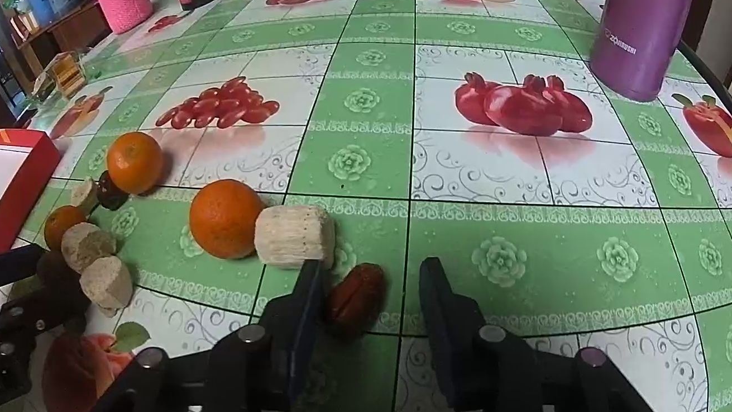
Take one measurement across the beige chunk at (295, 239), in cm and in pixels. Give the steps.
Physical size ~ 2.3 cm
Opposite edges: (295, 204), (295, 268)
Size in the image = 268 - 204 = 64 px
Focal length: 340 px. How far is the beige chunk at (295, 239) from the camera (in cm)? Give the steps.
Distance from the camera = focal length * physical size / size in the image = 340 * 2.3 / 64 = 12.2 cm
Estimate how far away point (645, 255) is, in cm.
11.6
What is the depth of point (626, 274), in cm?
11.2
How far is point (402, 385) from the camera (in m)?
0.099
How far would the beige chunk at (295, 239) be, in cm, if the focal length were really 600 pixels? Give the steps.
Distance from the camera = focal length * physical size / size in the image = 600 * 2.3 / 64 = 21.6 cm
